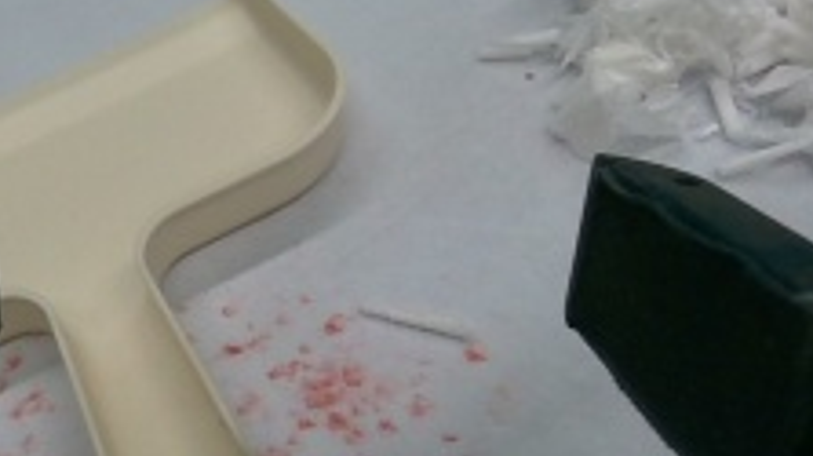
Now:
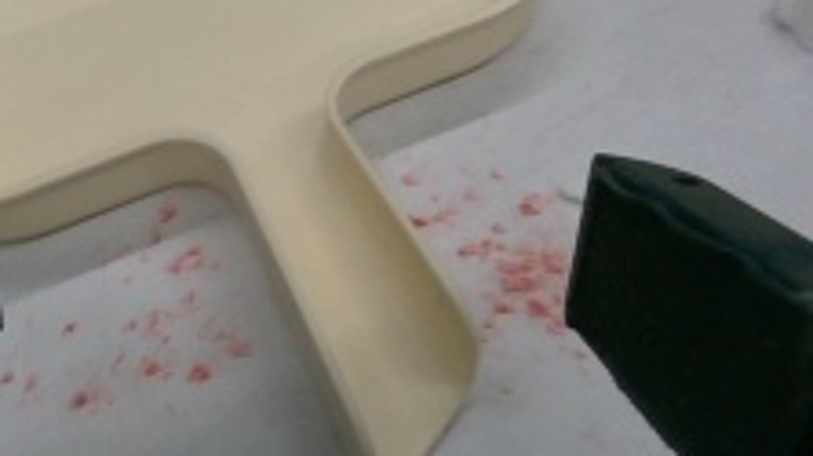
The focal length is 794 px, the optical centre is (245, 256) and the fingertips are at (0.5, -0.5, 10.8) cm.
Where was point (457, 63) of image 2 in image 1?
[274, 198]
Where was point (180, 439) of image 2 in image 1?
out of view
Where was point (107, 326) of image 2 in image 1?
out of view
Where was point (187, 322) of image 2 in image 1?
out of view
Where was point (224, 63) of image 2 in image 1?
[69, 218]
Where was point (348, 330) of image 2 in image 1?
out of view
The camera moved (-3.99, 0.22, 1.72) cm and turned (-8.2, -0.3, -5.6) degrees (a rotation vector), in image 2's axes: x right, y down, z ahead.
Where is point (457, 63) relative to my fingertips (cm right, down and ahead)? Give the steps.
Match in image 1: (274, 198)
Lens distortion: small
With the camera's turn undone = (274, 198) rotated by (8.2, 0.3, 5.6) degrees = (290, 85)
Parallax in x = 290 - 457 = -167 px
Pixels from centre = 290 - 245 = 45 px
Depth = (focal length · move right - pixels from centre · move ahead) / parallax = (794 · (-3.99) - 45 · 1.72) / (-167) = (-3168.06 - 77.4) / (-167) = -3245.46 / (-167) = 19.4 cm
Right of the camera = (x - centre x) · depth / focal length = (457 - 245) · 19.4 / 794 = 5.2 cm
Down from the camera = (y - centre y) · depth / focal length = (63 - 256) · 19.4 / 794 = -4.7 cm
Offset = (right, down, depth) - fingertips = (5.2, -4.7, 19.4) - (0.5, -0.5, 10.8) = (4.7, -4.2, 8.6) cm
Between the fingers? no
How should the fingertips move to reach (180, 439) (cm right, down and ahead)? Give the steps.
Match in image 1: out of view, so can't triangulate
Depth ≈ 15.2 cm
Right of the camera = (x - centre x) · depth / focal length = (180 - 245) · 15.2 / 794 = -1.2 cm
Down from the camera = (y - centre y) · depth / focal length = (439 - 256) · 15.2 / 794 = 3.5 cm
Offset = (right, down, depth) - fingertips = (-1.2, 3.5, 15.2) - (0.5, -0.5, 10.8) = (-1.7, 4.0, 4.4) cm
Between the fingers? no
